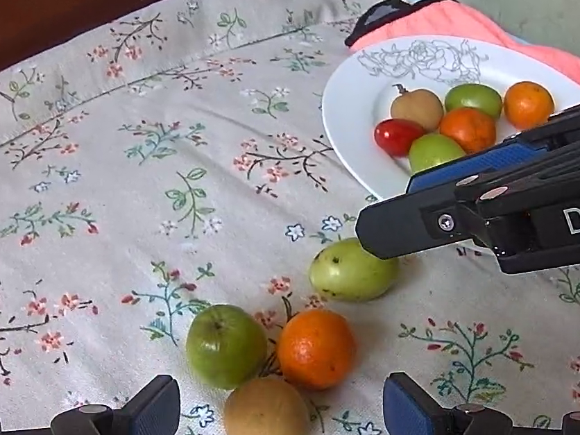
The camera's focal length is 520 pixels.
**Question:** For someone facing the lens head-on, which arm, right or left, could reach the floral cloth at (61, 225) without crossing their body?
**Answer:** right

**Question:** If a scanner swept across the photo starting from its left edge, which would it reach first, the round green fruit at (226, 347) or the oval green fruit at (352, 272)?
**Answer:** the round green fruit

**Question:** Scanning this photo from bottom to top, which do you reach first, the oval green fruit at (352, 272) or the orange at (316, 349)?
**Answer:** the orange

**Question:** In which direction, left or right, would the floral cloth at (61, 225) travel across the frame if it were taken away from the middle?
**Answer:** left

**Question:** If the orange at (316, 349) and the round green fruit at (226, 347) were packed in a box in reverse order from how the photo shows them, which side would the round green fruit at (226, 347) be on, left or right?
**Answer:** right

